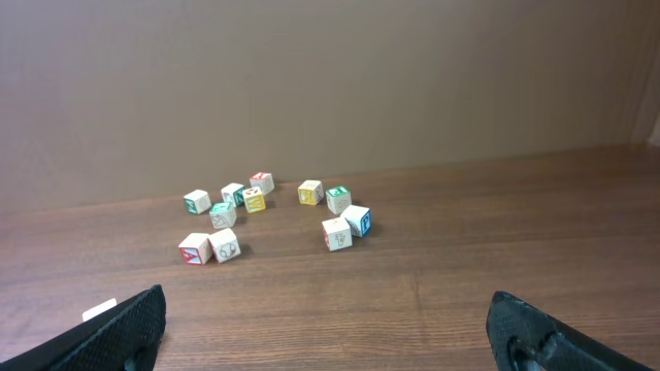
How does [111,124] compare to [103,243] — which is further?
[111,124]

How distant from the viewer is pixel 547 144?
0.606 metres

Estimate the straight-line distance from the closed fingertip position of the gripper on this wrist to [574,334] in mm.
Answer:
58

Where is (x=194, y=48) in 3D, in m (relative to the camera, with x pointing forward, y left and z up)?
(0.546, 0.217, 0.223)

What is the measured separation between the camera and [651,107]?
0.572 m

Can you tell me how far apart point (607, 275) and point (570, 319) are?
0.083 m

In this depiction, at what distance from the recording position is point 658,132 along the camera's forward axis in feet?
1.912

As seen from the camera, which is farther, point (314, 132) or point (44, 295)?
point (314, 132)

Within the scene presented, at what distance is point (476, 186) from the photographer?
53.1 cm

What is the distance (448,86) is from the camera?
1.858ft

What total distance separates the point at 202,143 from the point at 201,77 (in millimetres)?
119

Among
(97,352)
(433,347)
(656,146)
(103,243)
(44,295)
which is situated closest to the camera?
(97,352)

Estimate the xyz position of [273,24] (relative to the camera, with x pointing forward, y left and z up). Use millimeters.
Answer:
(529, 84, 255)

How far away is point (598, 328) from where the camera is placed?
281 mm

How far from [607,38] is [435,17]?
0.281 meters

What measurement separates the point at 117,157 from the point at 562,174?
78.2 centimetres

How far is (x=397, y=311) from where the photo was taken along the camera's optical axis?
32.7 centimetres

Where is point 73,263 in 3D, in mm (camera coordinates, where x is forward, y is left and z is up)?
(483, 369, -115)

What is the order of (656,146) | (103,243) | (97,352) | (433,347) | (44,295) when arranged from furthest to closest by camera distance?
(656,146)
(103,243)
(44,295)
(433,347)
(97,352)

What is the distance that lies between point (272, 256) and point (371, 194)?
0.658 ft

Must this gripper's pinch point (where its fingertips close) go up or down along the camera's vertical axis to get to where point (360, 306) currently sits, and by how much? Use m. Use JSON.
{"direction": "down", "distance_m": 0.089}

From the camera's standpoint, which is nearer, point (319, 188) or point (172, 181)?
point (319, 188)

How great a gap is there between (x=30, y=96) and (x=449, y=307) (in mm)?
744

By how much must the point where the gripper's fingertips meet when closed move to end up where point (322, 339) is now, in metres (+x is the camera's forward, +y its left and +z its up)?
(0.214, 0.004, -0.109)

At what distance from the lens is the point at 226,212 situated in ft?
1.671

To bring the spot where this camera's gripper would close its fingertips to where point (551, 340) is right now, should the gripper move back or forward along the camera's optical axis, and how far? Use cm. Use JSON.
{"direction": "back", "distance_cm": 2.6}

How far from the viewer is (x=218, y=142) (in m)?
0.616
